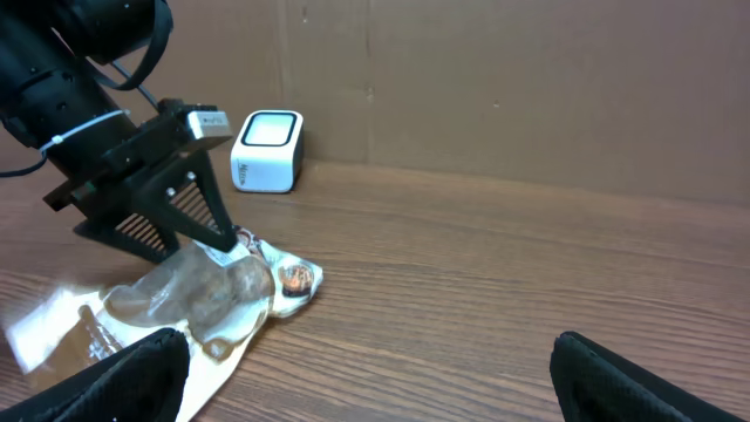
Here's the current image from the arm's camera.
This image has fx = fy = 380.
Question: In image terms, is the packet left of the end effector?
Answer: yes

Question: I want to know how far the packet is from the camera. Use cm. Digits only.
Answer: 31.7

